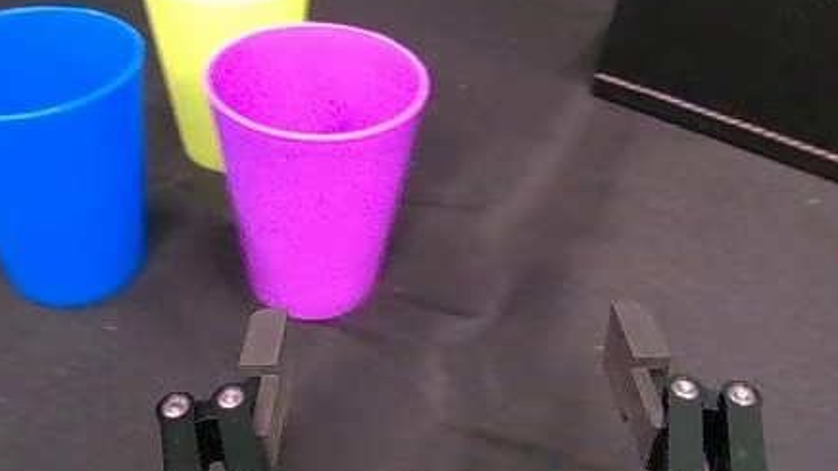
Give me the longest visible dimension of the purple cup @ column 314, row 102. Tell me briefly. I'd put the purple cup @ column 314, row 102 at 9 centimetres.
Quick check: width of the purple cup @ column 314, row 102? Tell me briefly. Close to 5 centimetres.
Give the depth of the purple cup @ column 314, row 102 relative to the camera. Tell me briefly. The depth is 26 centimetres.
